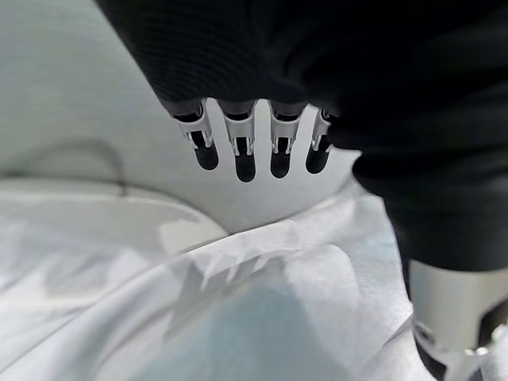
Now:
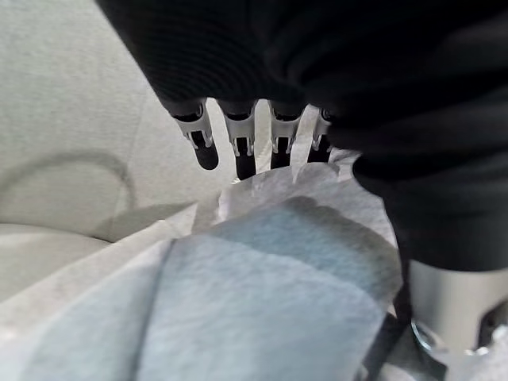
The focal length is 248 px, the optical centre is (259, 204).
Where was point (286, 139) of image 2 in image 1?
on the gripper
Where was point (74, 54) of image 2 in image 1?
hidden
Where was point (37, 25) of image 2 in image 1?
hidden
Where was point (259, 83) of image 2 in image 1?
on the gripper
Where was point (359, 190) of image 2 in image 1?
hidden
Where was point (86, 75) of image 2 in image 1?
hidden
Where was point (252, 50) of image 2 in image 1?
on the gripper
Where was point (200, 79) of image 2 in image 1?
on the gripper
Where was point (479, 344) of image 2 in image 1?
on the gripper
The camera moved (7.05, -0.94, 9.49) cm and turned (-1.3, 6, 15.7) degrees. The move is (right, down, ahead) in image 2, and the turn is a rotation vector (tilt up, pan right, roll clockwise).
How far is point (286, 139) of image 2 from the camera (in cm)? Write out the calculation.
In image 1: it moves with the camera, so can't triangulate
Estimated depth ≈ 14.9 cm
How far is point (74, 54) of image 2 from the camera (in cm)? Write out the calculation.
In image 1: hidden, so can't triangulate
Estimated depth ≈ 24.7 cm
